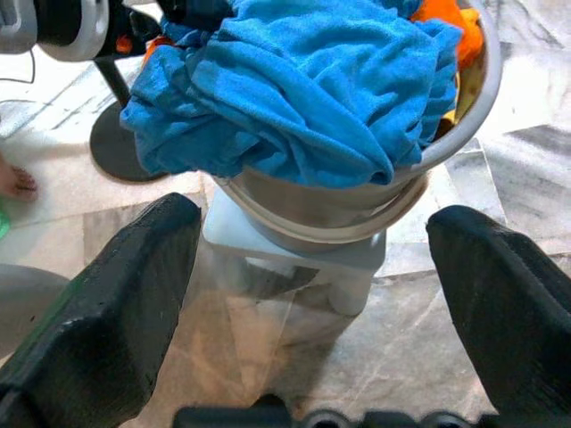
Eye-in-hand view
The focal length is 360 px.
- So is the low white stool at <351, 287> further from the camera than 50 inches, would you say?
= no
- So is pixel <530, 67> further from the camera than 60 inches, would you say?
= no
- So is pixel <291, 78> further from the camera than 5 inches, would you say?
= yes
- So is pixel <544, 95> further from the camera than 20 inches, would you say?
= yes
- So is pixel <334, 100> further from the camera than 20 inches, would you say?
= no
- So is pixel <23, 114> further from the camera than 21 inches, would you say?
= yes
